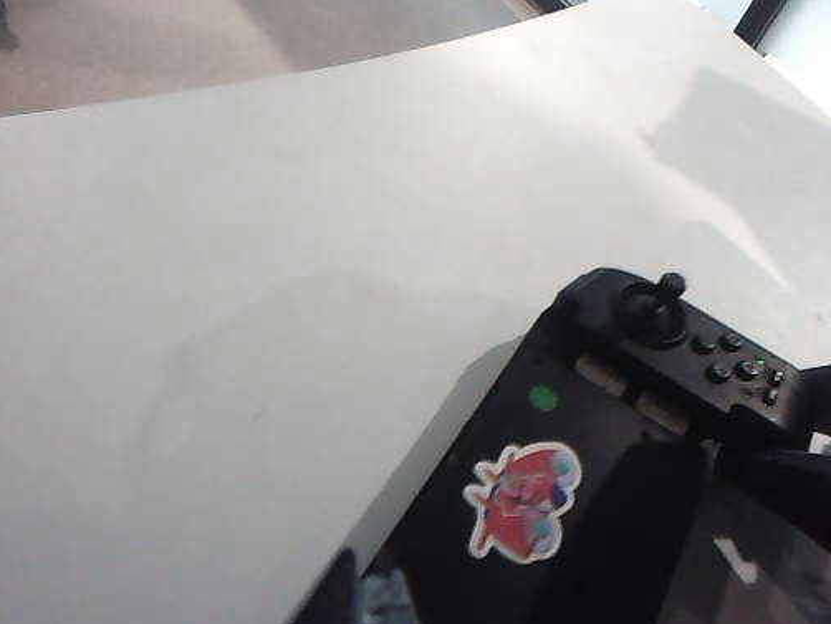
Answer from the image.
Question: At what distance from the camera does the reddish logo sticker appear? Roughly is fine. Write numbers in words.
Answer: two hundred fifty-three millimetres

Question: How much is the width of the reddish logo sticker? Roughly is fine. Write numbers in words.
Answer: thirty-six millimetres

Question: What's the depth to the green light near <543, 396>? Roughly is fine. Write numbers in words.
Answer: two hundred seventy-seven millimetres

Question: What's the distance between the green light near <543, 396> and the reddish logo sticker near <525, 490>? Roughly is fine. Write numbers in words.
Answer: thirty-eight millimetres

